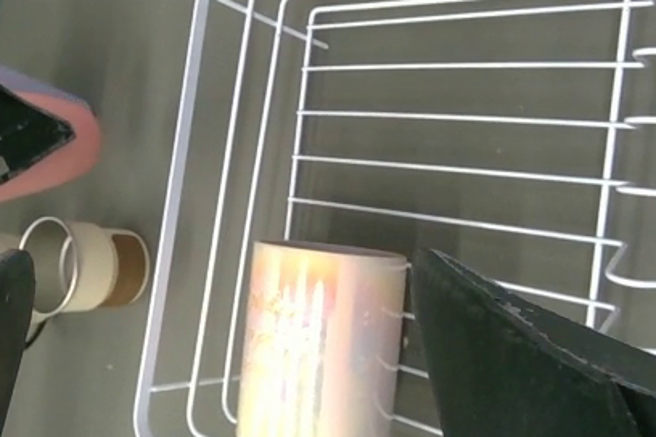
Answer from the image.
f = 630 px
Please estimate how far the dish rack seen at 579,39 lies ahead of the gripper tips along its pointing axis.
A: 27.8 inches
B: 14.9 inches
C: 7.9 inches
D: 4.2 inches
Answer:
C: 7.9 inches
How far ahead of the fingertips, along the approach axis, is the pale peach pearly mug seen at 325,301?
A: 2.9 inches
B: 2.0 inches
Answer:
A: 2.9 inches
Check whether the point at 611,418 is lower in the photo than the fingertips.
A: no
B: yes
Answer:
B: yes
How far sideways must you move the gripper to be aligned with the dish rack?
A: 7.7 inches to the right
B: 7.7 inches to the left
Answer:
A: 7.7 inches to the right
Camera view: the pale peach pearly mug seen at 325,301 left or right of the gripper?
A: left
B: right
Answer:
B: right
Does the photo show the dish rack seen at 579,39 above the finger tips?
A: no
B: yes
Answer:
B: yes
